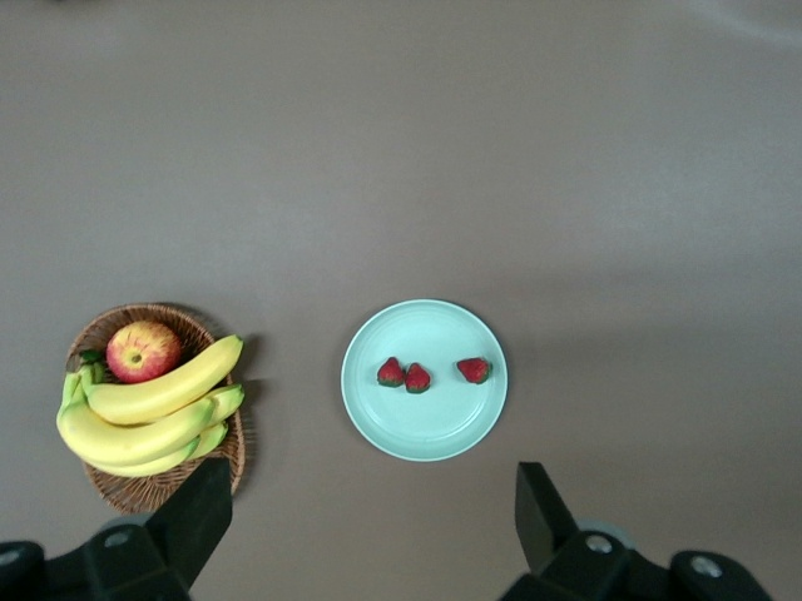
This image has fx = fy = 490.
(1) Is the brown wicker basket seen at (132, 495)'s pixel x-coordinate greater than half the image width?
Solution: no
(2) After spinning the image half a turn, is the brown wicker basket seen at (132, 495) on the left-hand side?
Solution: no
